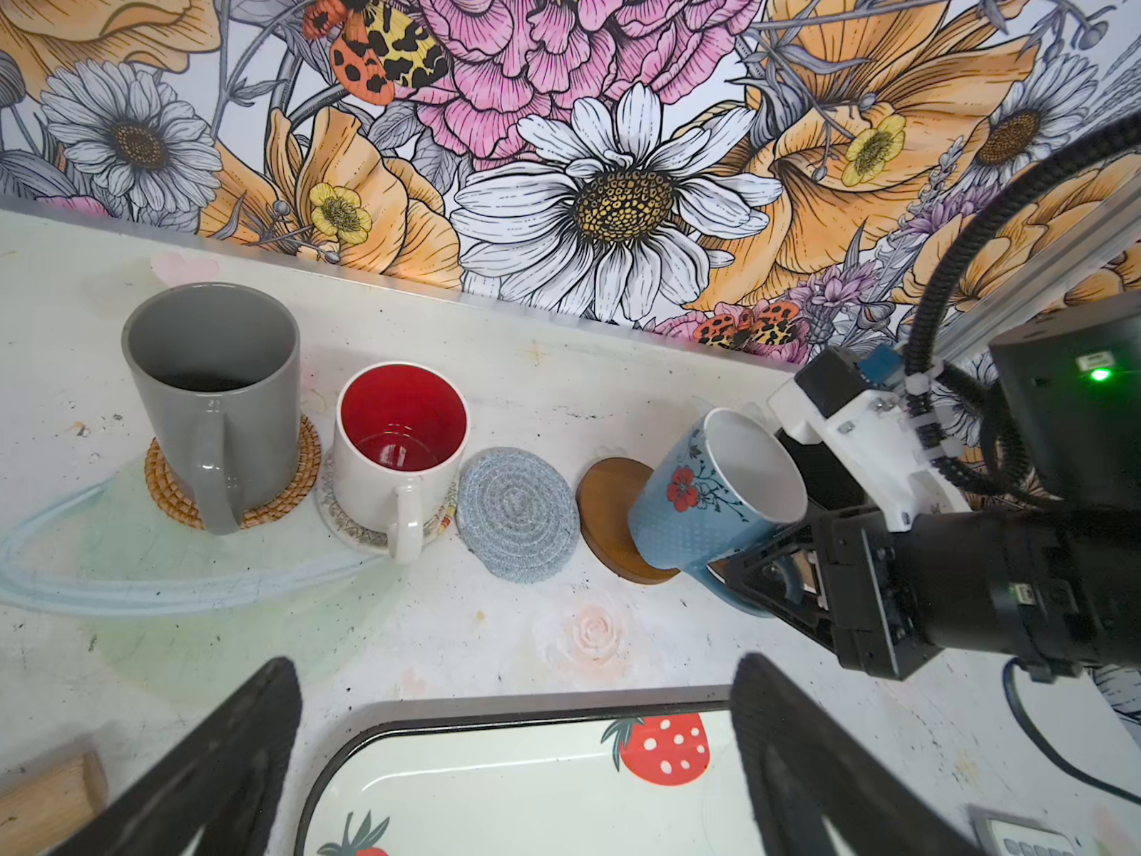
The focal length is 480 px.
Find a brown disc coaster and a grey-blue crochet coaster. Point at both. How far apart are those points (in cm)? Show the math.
Brown disc coaster: pixel (603, 511), depth: about 40.8 cm
Grey-blue crochet coaster: pixel (516, 514), depth: about 38.3 cm
Offset in the image plane: about 7.4 cm
Depth offset = 40.8 - 38.3 = 2.5 cm
Straight-line distance = sqrt(offset in the image plane^2 + depth offset^2) = sqrt(7.4^2 + 2.5^2) = 7.8 cm
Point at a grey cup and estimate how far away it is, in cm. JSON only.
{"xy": [215, 401], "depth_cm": 23.4}
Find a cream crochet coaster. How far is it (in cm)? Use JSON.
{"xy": [341, 522], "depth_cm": 33.2}
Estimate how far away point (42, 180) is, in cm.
43.5
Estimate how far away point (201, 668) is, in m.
0.267
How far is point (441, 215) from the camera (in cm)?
49.4
